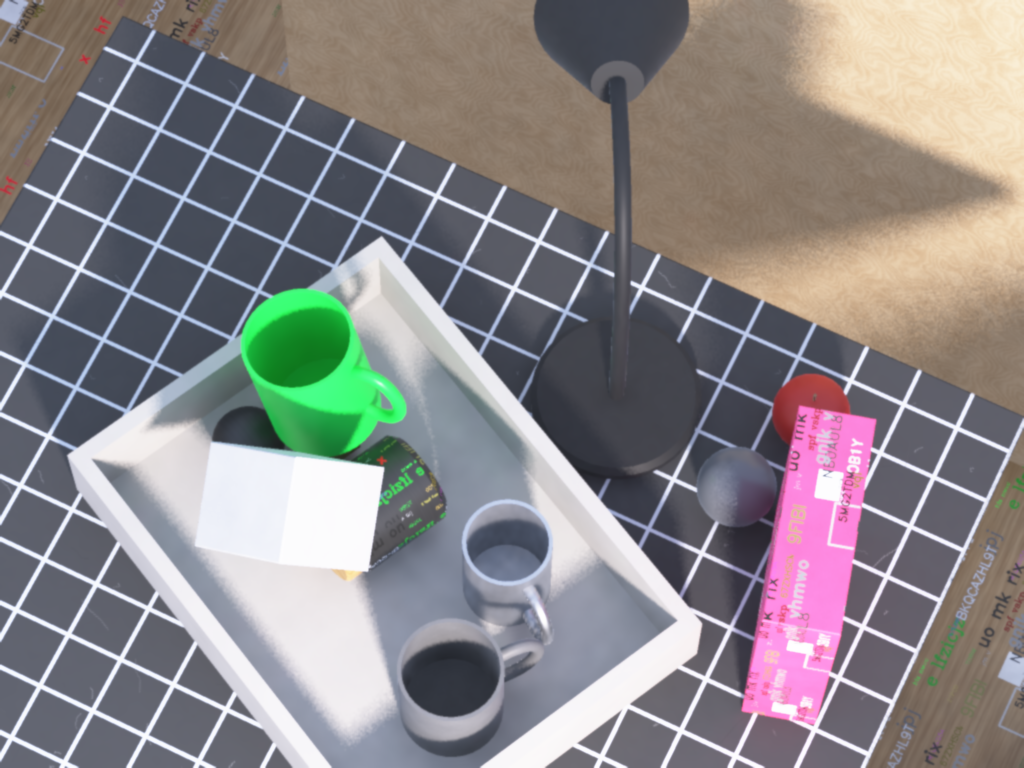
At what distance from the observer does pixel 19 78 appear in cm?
394.4

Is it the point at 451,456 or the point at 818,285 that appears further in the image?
the point at 818,285

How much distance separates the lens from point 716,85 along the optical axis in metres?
3.360

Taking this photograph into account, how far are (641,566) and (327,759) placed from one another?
281 mm

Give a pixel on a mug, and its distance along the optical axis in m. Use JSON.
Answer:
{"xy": [456, 684], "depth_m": 2.916}

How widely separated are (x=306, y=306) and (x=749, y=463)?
0.361 meters

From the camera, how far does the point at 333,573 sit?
116.22 inches

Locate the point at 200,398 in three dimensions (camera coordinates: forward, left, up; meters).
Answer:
(2.961, 0.242, -0.011)

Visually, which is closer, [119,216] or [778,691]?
[778,691]

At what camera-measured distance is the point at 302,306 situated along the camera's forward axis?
2.884m

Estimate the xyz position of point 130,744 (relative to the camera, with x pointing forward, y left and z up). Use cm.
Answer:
(290.4, 29.0, -27.5)

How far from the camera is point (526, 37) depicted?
3.451 meters

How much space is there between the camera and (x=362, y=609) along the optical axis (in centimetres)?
294.2

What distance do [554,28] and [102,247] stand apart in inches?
16.82

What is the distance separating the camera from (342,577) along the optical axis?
292.6 cm

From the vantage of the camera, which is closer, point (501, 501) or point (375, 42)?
point (501, 501)

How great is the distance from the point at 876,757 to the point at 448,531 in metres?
0.859

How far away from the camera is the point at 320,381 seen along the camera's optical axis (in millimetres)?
2828
